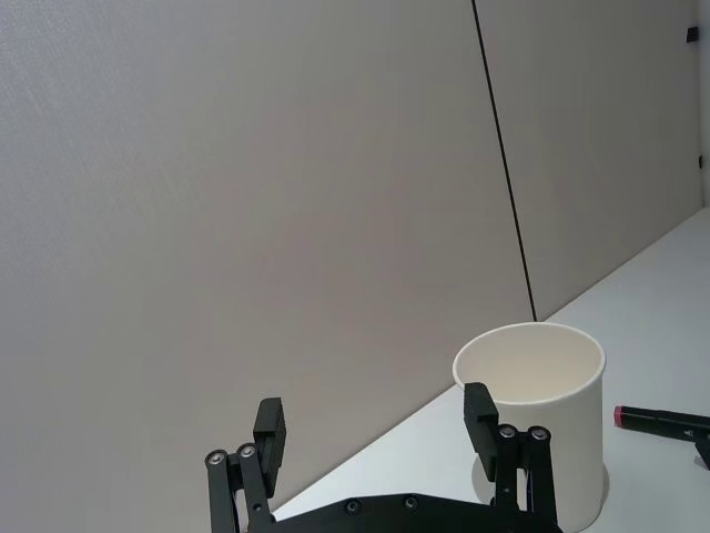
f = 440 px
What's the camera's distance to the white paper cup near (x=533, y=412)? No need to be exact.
9 in
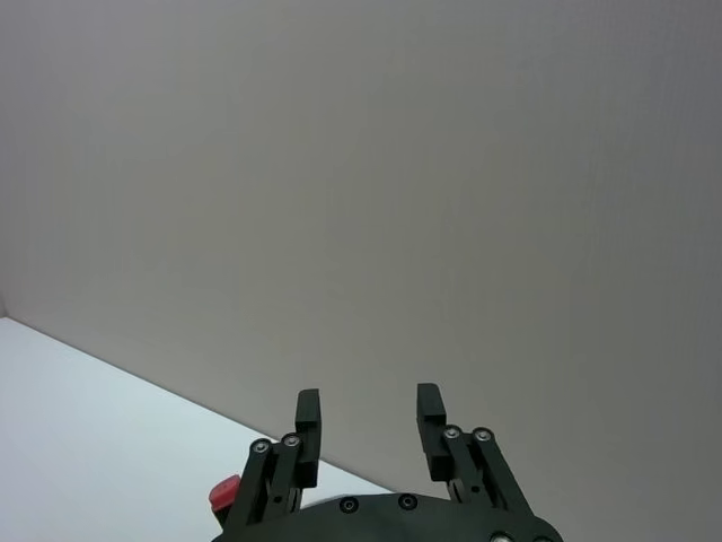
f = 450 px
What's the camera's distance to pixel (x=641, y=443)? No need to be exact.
10 in
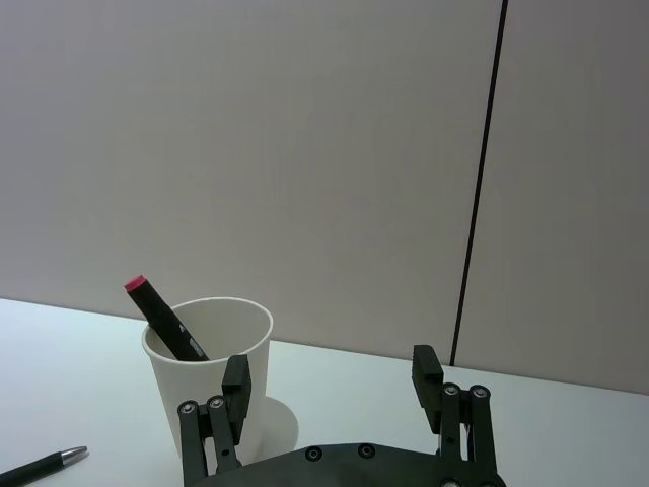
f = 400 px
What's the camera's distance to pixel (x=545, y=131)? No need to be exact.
13 in
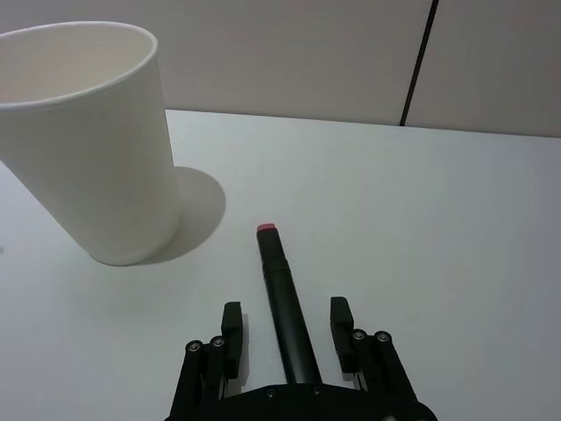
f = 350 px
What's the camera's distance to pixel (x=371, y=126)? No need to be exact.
12 in
